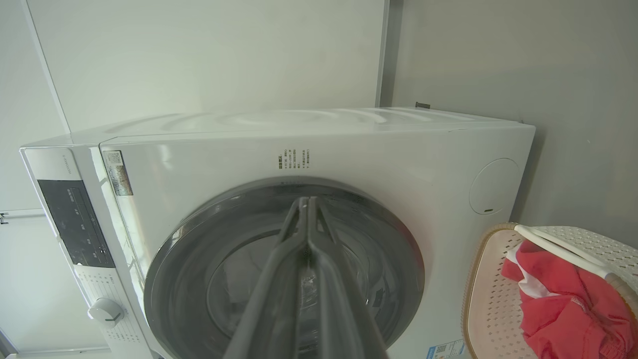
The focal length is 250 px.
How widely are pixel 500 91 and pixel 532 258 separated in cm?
37.6

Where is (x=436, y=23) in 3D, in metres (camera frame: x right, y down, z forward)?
(0.361, -0.539, 0.744)

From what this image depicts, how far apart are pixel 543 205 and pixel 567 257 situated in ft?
0.777

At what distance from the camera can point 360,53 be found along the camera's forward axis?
3.095 feet

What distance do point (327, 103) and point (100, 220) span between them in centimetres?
83.0

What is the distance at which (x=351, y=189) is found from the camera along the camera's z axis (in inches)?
15.61

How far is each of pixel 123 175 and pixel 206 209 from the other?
0.128 m

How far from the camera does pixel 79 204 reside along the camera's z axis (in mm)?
412

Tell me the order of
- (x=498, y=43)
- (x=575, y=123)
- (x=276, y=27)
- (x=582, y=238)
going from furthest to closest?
(x=276, y=27)
(x=498, y=43)
(x=575, y=123)
(x=582, y=238)

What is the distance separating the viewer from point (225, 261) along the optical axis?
17.21 inches

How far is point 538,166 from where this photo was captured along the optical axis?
18.27 inches

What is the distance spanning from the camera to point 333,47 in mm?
914

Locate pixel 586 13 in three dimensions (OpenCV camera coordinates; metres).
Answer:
(0.425, -0.293, 0.359)

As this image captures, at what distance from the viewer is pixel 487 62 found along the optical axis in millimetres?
566

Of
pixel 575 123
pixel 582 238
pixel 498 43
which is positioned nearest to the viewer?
pixel 582 238

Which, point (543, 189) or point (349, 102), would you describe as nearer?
point (543, 189)

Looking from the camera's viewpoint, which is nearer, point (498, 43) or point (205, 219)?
point (205, 219)

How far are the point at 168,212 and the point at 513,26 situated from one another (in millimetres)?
750

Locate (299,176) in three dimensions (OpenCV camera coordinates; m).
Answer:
(-0.031, -0.035, 0.388)

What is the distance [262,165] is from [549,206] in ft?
1.716

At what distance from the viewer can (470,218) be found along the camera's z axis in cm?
47.5

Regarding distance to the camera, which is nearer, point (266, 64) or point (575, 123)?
point (575, 123)

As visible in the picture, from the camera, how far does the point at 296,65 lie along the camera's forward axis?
3.010 ft
